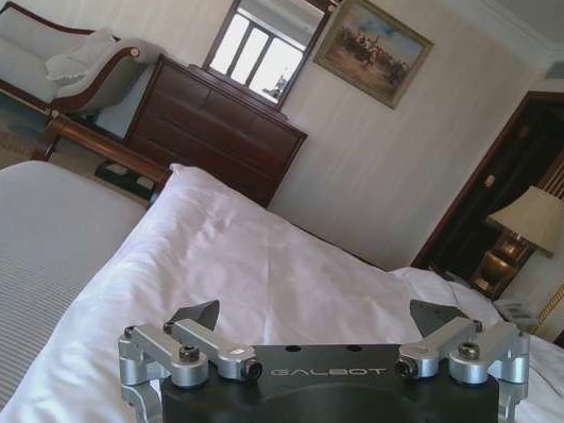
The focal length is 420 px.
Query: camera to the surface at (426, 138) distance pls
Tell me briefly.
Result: Somewhere near 3.6 m.
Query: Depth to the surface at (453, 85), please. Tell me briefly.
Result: 3.5 m, roughly.
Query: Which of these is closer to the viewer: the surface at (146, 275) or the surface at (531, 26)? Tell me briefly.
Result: The surface at (146, 275) is nearer the lens.
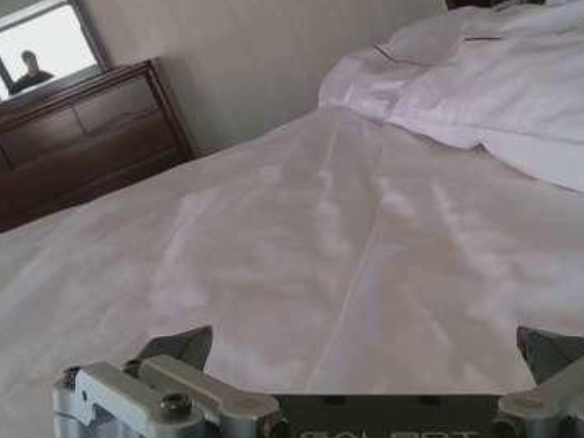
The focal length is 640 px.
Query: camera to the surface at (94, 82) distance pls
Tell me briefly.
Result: Somewhere near 2.9 m.
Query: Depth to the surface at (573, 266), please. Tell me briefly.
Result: 0.4 m, roughly.
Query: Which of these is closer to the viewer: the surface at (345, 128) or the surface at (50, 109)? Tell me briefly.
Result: The surface at (345, 128) is nearer the lens.
